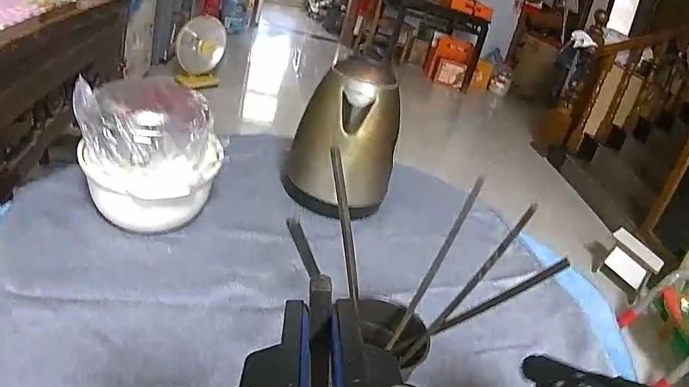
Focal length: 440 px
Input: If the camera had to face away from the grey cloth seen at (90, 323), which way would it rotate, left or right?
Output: right
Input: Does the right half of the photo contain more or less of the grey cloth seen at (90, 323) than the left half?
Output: less
